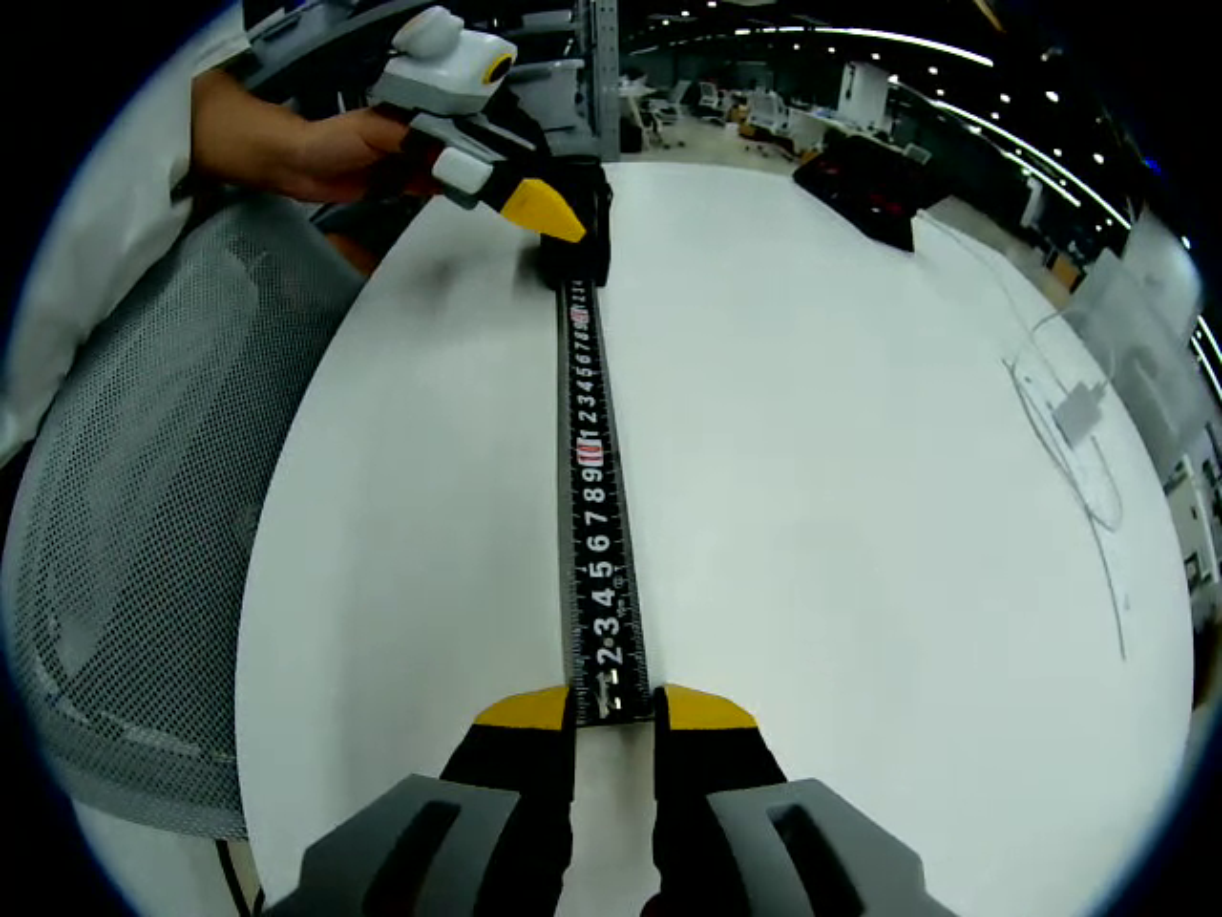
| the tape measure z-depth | 11 centimetres |
